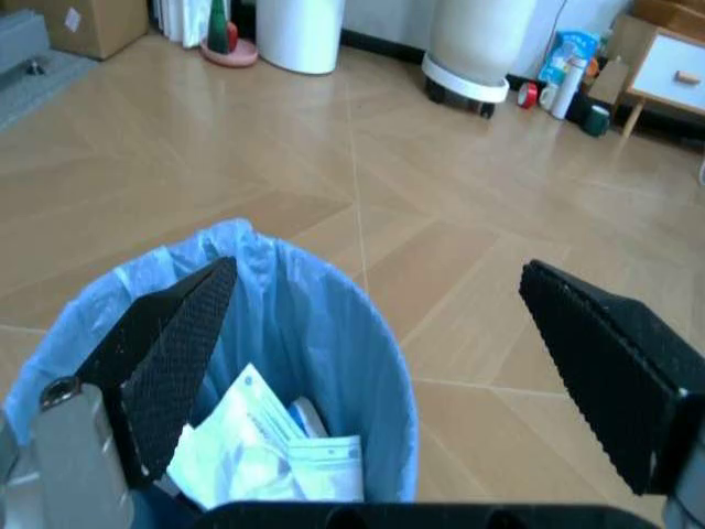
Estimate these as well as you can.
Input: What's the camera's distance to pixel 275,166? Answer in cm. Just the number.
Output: 92.8
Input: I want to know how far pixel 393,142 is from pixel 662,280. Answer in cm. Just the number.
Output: 81.9
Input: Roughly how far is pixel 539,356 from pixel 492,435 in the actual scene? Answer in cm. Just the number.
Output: 20.2
